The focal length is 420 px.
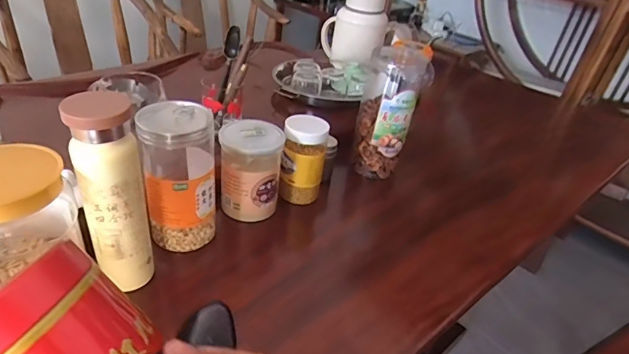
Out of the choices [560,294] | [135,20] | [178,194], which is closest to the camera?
[178,194]

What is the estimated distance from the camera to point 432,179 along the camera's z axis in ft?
5.80

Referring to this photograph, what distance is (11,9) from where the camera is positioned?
3.356ft

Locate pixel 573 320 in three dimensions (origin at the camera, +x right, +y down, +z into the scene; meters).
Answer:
(0.767, 0.426, 1.299)

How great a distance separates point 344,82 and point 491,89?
1.681ft

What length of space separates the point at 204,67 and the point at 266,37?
2.098ft

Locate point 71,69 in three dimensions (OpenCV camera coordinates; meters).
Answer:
(-0.691, -0.305, 1.160)

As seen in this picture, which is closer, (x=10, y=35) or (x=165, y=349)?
(x=165, y=349)

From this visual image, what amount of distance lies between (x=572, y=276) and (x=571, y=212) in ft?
1.04

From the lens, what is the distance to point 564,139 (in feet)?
3.13

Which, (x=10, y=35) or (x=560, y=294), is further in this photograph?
(x=560, y=294)

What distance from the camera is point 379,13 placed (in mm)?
878

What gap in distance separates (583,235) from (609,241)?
63mm

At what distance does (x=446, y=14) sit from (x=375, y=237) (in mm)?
968

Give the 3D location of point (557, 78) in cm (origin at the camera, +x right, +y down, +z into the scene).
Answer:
(65.9, -26.7, 122.3)

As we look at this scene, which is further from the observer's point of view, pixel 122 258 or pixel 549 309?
pixel 549 309

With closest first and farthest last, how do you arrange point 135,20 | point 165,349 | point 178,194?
point 165,349 < point 178,194 < point 135,20

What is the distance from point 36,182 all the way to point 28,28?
0.97 metres

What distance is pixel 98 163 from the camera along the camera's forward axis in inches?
14.12

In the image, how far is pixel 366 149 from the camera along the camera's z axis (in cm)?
68.4

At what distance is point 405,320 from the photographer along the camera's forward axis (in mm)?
488

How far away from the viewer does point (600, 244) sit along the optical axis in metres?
1.24

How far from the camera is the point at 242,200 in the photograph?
55.3 cm
